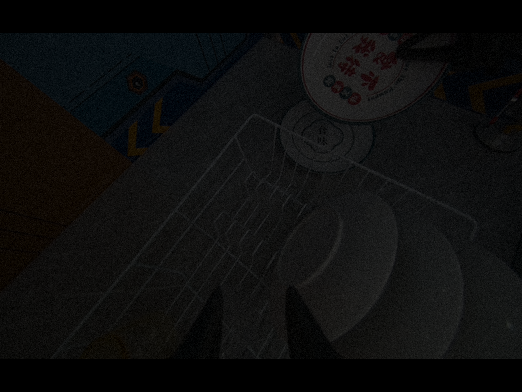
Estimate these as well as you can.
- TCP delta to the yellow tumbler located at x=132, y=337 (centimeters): left: 15.1, down: 16.8, forward: 7.0
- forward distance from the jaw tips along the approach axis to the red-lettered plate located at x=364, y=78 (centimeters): 26.6
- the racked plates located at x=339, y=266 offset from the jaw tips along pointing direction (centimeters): 6.7
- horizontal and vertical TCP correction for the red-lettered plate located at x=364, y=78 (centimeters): right: 17.5, up: 11.0
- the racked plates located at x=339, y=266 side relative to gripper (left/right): right
